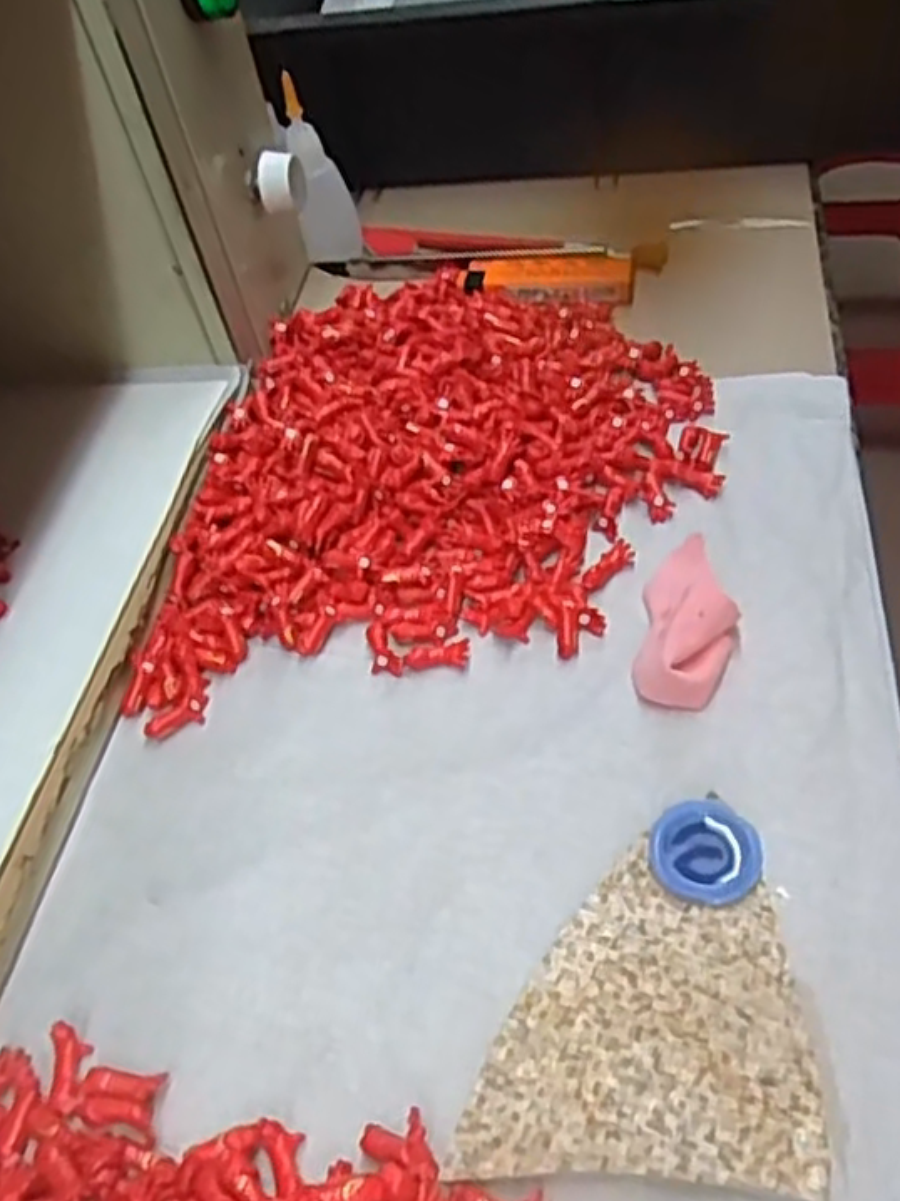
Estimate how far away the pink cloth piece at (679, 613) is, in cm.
33.4
